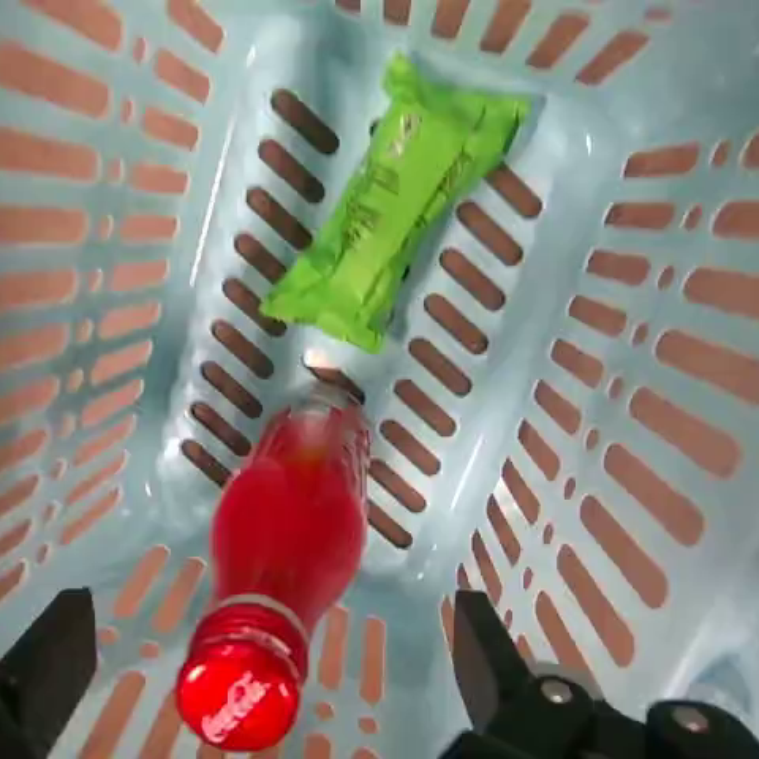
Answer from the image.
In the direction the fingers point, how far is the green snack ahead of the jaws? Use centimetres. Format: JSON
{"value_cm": 9.3}
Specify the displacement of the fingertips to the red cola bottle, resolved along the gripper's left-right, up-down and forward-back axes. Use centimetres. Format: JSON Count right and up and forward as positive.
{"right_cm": -0.1, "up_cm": 0.4, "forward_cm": 1.7}
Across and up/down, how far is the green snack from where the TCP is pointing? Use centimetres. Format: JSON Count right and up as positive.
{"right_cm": 3.9, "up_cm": 11.5}
